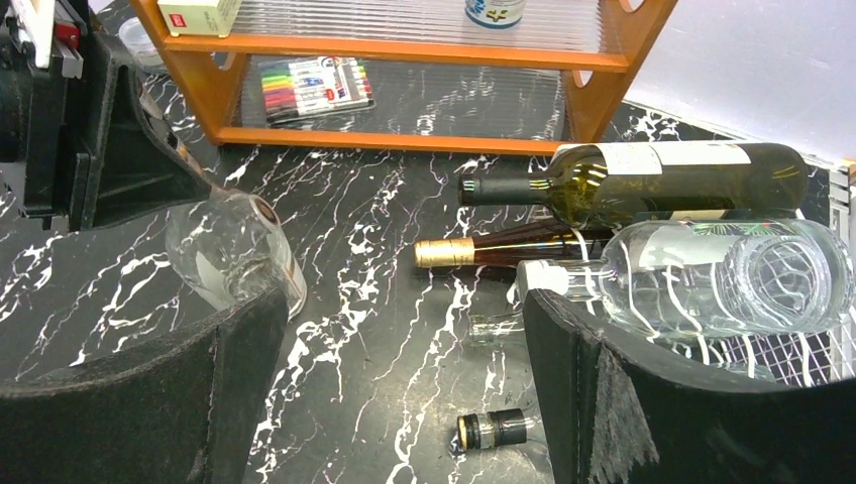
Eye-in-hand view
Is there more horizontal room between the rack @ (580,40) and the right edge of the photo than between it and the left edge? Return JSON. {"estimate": "no"}
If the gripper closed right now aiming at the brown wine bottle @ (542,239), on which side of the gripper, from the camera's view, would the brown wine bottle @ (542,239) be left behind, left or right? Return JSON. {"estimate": "right"}
